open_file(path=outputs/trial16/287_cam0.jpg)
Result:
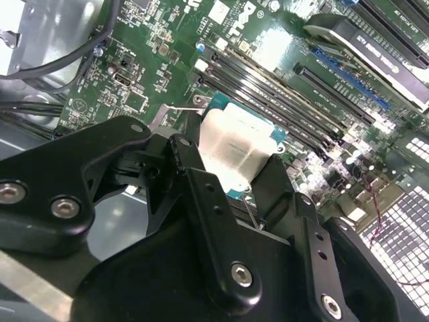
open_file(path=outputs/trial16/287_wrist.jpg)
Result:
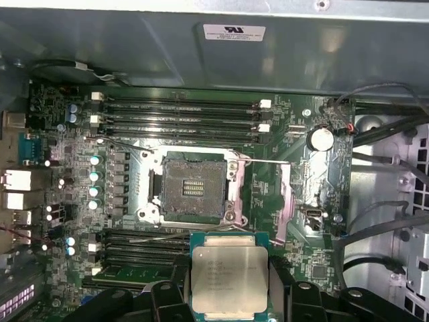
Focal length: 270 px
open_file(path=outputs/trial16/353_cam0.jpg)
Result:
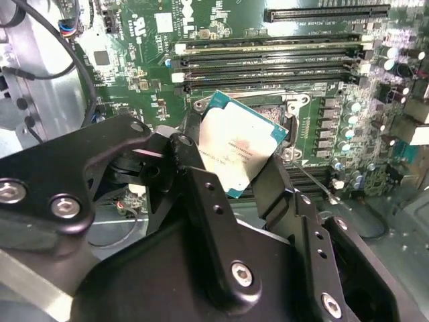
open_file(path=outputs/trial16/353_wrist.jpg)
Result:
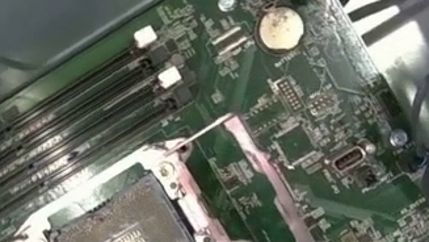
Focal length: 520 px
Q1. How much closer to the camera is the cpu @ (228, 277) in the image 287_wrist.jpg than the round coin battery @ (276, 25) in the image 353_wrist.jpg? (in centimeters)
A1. 9.3 cm

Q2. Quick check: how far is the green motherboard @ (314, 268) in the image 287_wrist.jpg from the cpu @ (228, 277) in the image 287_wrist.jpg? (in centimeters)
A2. approximately 14.1 cm

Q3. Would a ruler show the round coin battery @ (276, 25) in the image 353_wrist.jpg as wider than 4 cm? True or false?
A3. false

